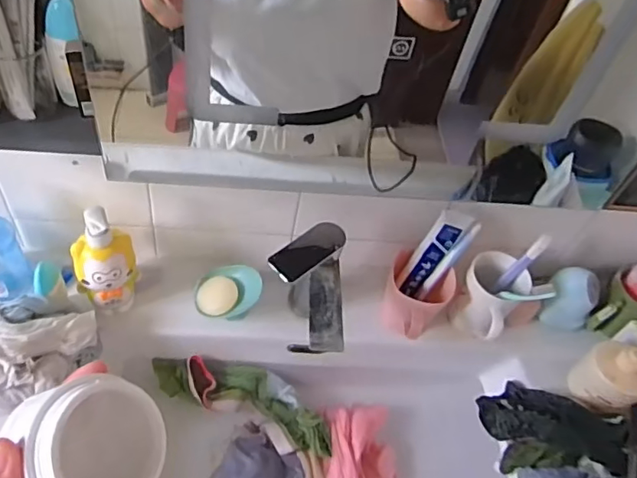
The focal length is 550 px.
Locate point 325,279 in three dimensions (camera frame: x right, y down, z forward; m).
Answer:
(0.005, 0.050, 0.696)

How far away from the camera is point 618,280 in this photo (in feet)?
2.79

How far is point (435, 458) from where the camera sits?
0.81 meters

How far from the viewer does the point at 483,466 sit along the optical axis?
80.1 centimetres

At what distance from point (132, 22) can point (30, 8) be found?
1.72m

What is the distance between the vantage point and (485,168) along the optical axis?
1027 mm

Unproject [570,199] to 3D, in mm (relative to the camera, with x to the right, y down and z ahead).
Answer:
(391, -64, 931)

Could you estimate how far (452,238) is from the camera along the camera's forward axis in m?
0.77

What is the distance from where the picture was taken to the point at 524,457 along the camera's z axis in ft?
2.45

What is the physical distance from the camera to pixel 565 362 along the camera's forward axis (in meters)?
0.86

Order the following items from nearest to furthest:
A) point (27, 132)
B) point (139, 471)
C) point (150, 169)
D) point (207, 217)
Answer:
1. point (139, 471)
2. point (27, 132)
3. point (207, 217)
4. point (150, 169)

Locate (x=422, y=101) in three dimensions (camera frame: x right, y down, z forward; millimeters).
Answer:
(406, -555, 2275)

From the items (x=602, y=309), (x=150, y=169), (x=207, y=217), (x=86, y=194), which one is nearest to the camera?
(x=86, y=194)

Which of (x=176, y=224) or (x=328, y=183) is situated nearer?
(x=176, y=224)

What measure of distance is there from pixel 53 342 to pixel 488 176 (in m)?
0.76

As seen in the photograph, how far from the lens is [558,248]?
2.934 ft

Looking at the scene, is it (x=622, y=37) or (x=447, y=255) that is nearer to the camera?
(x=447, y=255)

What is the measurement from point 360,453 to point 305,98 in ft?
1.77

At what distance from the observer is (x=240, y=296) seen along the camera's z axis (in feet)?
2.56

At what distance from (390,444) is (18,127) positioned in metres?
0.64

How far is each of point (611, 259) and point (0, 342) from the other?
850 millimetres

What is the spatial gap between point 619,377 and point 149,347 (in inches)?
24.26

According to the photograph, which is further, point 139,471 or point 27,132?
point 27,132
